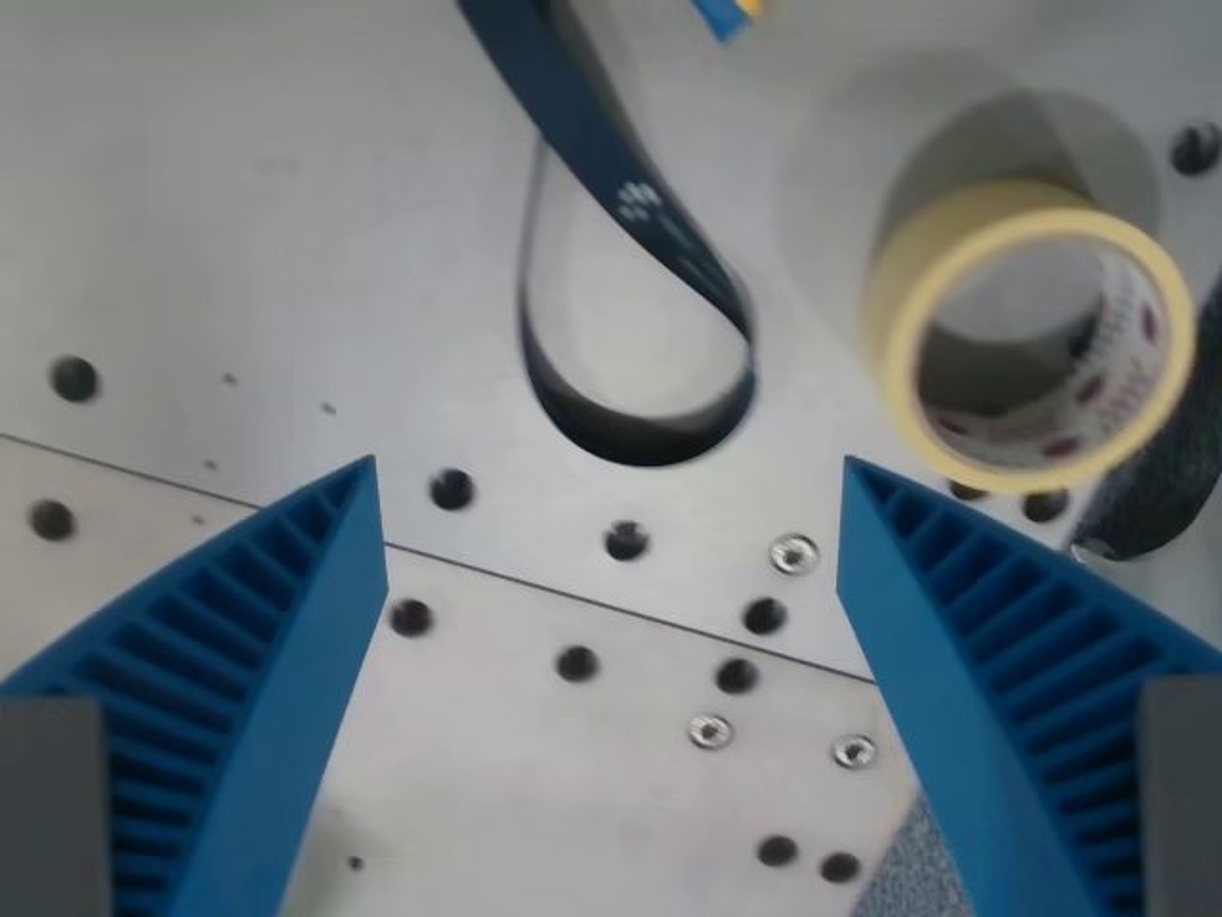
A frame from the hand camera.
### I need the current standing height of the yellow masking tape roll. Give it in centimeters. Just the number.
5.3

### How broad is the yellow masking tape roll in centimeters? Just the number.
9.6

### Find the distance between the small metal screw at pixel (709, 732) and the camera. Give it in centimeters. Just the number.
50.1

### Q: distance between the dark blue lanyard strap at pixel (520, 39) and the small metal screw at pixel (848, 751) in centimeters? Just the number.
32.1

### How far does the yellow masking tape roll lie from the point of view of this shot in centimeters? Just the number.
39.4

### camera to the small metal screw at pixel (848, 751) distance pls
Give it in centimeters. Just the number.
50.5

